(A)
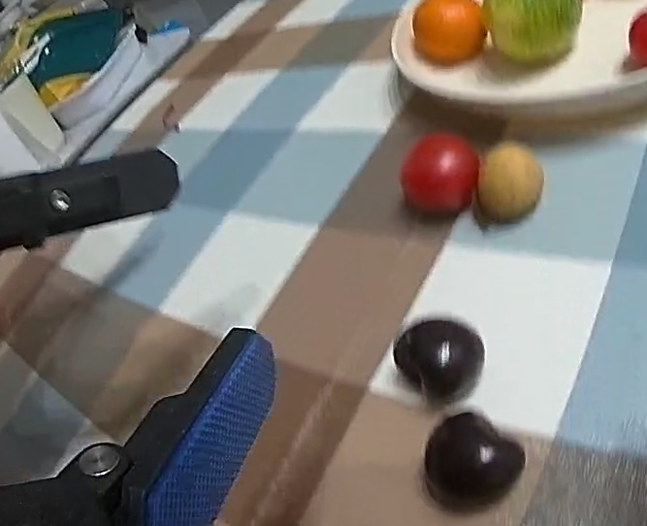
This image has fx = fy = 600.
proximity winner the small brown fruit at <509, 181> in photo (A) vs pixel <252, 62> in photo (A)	The small brown fruit at <509, 181> in photo (A).
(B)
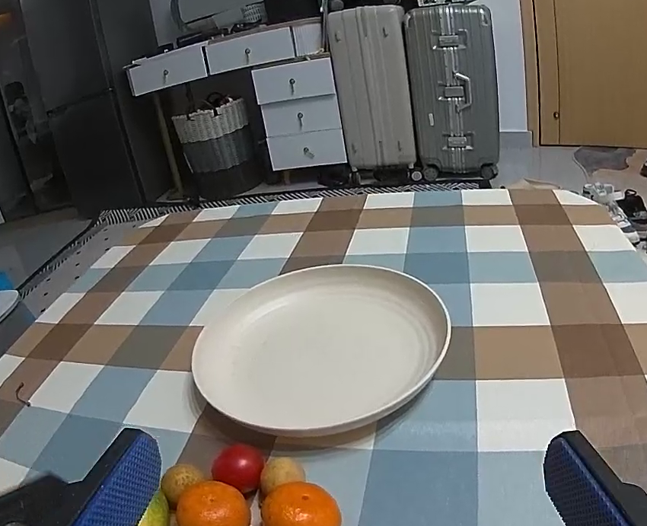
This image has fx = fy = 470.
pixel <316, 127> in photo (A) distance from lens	33.0 centimetres.
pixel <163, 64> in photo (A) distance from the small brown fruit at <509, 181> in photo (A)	81.4 centimetres.
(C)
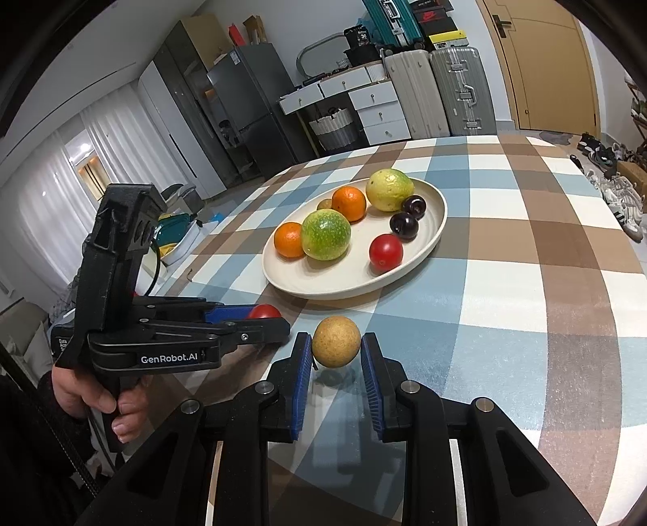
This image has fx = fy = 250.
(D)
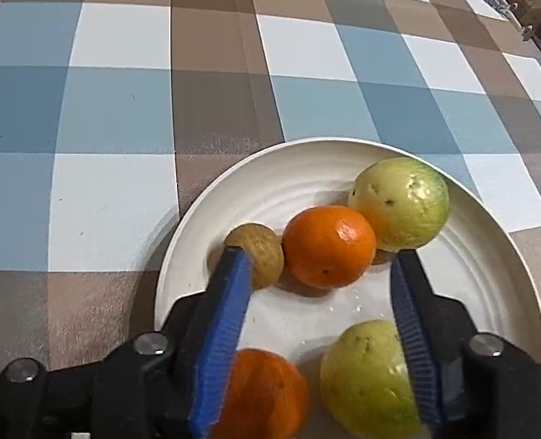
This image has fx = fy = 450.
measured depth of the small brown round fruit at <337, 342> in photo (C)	11.7 centimetres.
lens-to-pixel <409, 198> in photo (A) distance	23.3 centimetres.
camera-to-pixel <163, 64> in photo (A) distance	89.3 centimetres.
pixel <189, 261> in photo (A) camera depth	30.2 centimetres.
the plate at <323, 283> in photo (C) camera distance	23.0 centimetres.
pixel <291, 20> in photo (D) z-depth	31.5 centimetres.
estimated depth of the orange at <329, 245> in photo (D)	18.6 centimetres.
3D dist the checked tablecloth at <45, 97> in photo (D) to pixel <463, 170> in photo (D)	27.3 centimetres.
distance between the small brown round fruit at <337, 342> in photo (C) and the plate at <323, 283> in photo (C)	11.6 centimetres.
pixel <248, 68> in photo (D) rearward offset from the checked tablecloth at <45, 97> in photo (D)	5.1 centimetres.
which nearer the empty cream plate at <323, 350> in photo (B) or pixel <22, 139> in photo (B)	The empty cream plate at <323, 350> in photo (B).
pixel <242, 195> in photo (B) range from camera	217.7 centimetres.
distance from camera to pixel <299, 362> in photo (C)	9.5 centimetres.
